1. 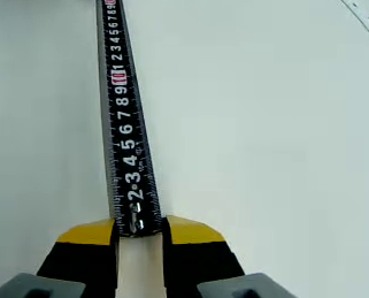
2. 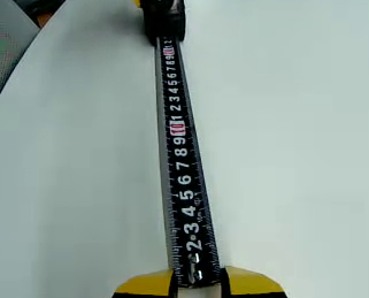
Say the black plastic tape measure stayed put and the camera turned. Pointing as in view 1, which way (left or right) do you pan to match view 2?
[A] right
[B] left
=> B
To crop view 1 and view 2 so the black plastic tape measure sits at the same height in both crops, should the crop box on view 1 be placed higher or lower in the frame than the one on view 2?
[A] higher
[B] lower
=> A
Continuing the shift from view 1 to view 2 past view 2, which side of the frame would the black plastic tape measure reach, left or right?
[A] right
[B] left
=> A
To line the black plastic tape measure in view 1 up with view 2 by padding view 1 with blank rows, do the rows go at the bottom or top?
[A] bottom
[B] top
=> B
